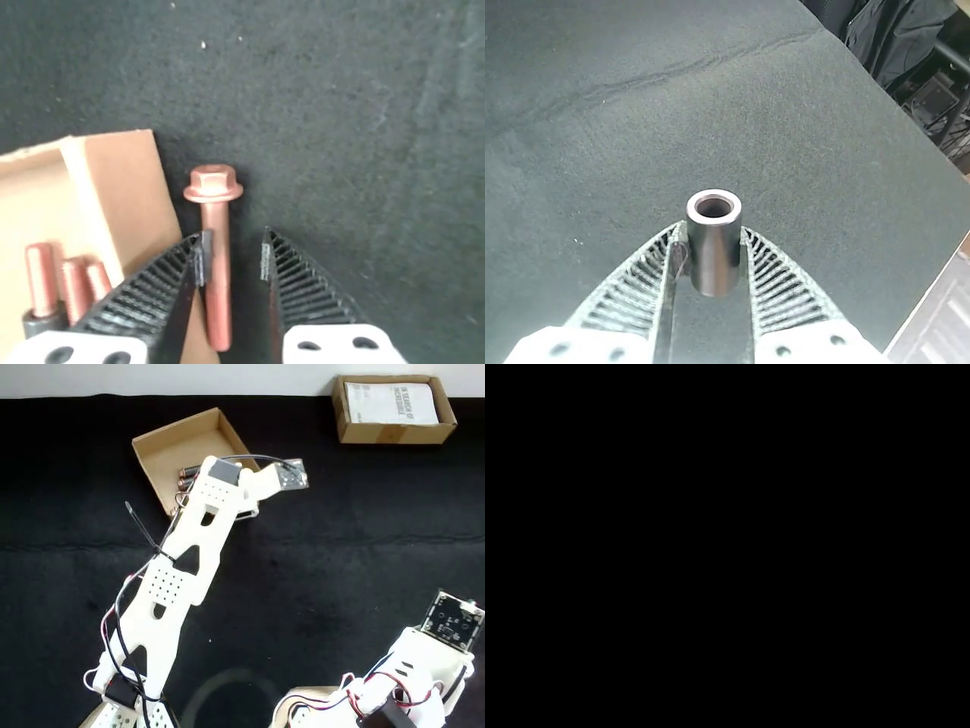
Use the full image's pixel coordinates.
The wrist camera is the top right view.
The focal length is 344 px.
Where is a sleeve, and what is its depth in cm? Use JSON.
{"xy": [713, 254], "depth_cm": 12.1}
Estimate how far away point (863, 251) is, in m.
0.309
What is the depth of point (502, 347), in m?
0.194
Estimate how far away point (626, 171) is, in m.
0.273
